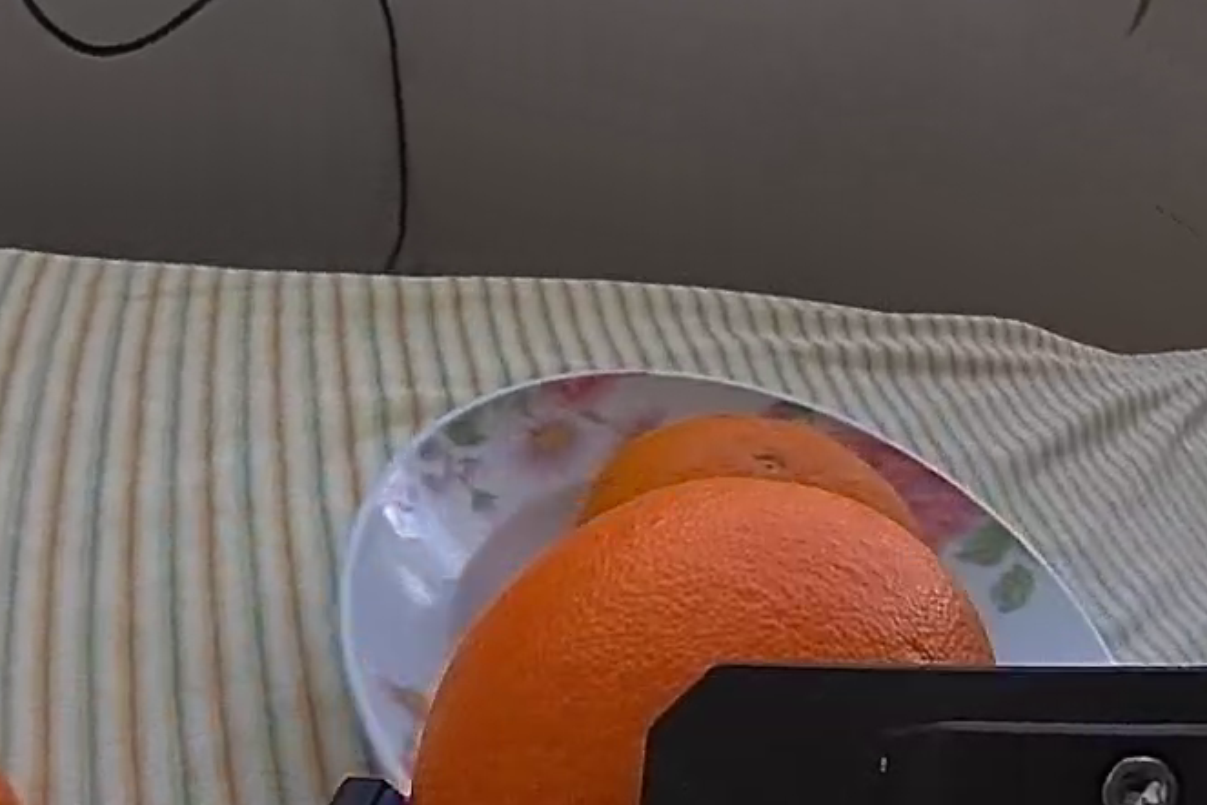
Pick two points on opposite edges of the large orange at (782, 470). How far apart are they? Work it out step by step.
Real span: about 5.7 cm
Endpoints: (605, 464), (880, 474)
Span in pixels = sqrt((880 - 605)^2 + (474 - 464)^2) = 275 px
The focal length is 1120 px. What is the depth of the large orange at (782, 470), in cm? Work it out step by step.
Distance = focal length * real span / span in pixels = 1120 * 5.7 / 275 = 23.2 cm
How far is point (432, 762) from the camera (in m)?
0.10
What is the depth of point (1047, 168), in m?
0.63
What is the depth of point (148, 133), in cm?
44.9
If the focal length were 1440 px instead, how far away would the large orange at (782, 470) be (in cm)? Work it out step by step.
Distance = focal length * real span / span in pixels = 1440 * 5.7 / 275 = 29.8 cm
